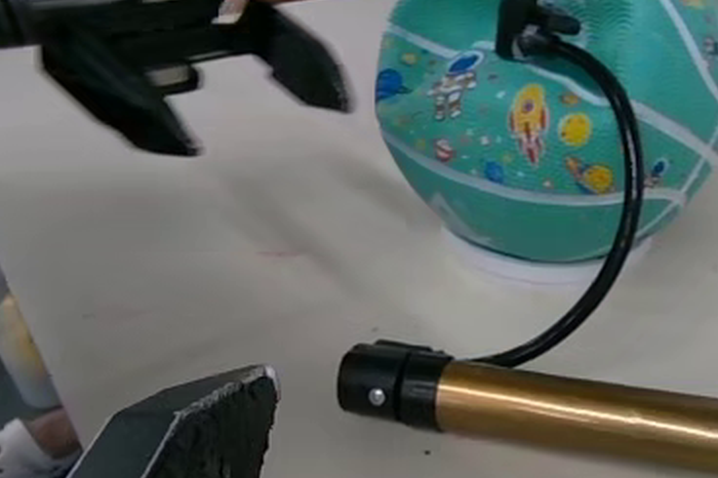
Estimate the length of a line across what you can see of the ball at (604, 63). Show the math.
Real size ≈ 16.4 cm
Endpoints: (398, 166), (716, 8)
Size in the image = √((716 − 398)² + (166 − 8)²) = 355 px
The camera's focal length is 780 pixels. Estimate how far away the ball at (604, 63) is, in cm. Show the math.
Distance = focal length × real size / size in the image = 780 × 16.4 / 355 = 36.0 cm
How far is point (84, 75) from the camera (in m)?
0.283
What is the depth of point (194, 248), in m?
0.421
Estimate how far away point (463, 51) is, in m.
0.370
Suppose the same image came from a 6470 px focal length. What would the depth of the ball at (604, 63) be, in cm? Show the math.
Distance = focal length × real size / size in the image = 6470 × 16.4 / 355 = 298.9 cm
